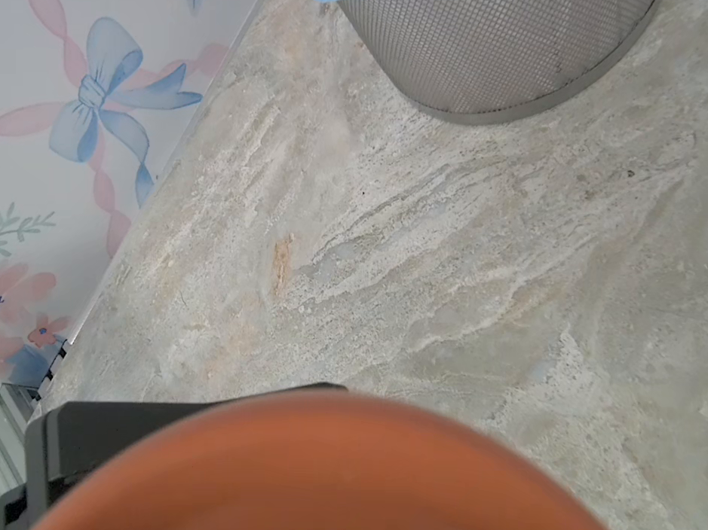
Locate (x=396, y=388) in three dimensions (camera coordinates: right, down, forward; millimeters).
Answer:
(29, 87, 373)

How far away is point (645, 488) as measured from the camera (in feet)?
0.947

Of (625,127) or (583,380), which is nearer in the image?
(583,380)

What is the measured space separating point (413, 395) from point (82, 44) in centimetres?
46.0

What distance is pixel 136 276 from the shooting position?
0.540 m

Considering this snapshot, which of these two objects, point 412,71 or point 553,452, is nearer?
point 553,452

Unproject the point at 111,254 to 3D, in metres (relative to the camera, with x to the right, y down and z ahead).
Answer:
(-0.310, -0.011, 0.631)

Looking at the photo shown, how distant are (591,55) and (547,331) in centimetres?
17.4

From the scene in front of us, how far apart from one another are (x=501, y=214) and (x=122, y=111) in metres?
0.435

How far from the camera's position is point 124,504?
5.7 cm

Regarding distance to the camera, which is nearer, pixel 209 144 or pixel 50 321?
pixel 209 144

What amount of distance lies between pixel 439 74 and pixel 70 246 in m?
0.464

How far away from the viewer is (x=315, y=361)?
410mm

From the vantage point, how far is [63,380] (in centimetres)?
54.6

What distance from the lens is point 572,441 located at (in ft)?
1.024

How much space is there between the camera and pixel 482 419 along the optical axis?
33.9 centimetres

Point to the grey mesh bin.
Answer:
(499, 13)

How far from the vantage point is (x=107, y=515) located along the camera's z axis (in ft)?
0.187
